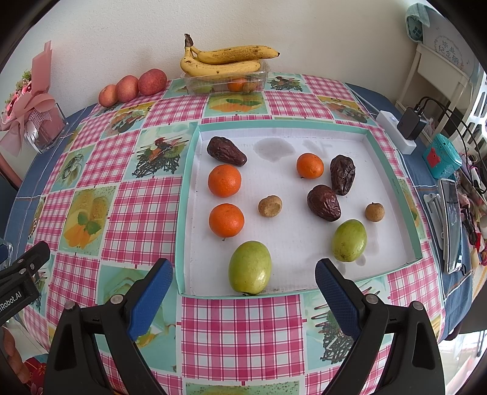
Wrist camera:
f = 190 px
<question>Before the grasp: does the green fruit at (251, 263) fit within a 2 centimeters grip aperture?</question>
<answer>No</answer>
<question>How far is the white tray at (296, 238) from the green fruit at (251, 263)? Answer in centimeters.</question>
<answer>~7.1 centimeters</answer>
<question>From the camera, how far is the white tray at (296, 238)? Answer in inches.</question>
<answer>The camera is 7.9 inches from the white tray at (296, 238).</answer>
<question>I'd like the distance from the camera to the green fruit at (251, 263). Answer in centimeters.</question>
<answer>Maybe 15.6 centimeters.</answer>
